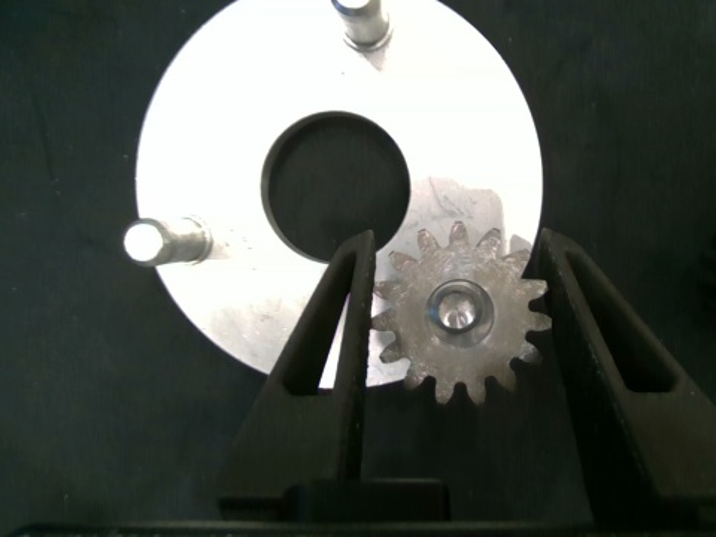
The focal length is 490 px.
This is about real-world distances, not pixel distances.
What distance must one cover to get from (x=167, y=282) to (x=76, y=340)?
1.88 inches

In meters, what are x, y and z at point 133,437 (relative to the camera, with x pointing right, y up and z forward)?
(-0.085, -0.064, 0.194)

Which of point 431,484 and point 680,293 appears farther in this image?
point 680,293

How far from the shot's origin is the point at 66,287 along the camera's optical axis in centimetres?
19.1

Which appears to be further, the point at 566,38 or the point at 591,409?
the point at 566,38

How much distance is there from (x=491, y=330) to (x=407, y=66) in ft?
0.315

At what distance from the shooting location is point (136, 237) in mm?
148

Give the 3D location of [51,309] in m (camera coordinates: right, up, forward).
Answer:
(-0.114, -0.015, 0.193)

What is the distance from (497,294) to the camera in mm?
103

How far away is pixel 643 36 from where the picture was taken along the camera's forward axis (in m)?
0.149

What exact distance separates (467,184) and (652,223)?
0.213 feet

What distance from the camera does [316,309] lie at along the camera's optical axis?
0.311 feet

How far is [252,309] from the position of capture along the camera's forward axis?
17.3cm

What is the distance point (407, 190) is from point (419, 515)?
0.405ft

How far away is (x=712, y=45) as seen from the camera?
0.146m

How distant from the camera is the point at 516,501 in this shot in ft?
0.564

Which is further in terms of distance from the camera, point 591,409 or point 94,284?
point 94,284

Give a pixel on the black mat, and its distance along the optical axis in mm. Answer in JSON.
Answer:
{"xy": [48, 418], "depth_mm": 198}

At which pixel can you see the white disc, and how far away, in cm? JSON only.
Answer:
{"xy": [225, 134], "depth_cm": 16.8}
